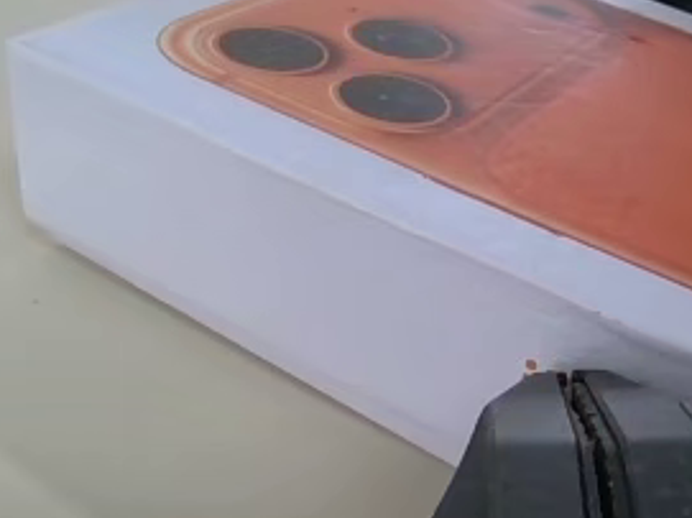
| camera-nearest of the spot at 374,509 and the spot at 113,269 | The spot at 374,509 |
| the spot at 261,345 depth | 13.4 cm |
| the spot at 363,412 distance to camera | 13.1 cm |
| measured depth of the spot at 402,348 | 11.7 cm |
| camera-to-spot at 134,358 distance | 14.1 cm |
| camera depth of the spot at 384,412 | 12.7 cm |
